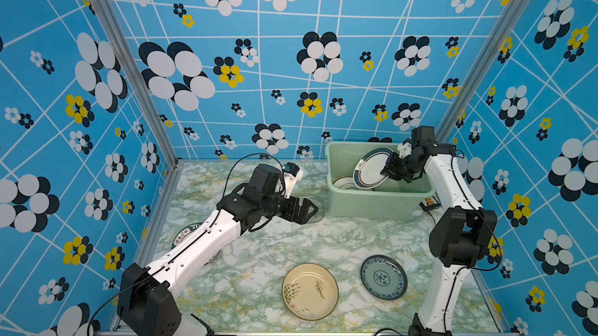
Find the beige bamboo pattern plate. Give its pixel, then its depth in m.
(310, 291), 0.855 m
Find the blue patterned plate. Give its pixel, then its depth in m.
(382, 276), 0.885 m
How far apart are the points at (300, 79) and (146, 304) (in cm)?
84.2
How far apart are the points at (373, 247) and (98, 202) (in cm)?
91.0
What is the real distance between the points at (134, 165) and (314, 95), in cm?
72.2
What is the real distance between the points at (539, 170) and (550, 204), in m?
0.092
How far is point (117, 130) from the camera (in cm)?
87.1
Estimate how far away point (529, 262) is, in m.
0.743
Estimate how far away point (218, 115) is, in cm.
109.9
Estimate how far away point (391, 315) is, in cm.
81.3
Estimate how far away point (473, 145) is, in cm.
96.6
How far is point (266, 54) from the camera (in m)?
0.903
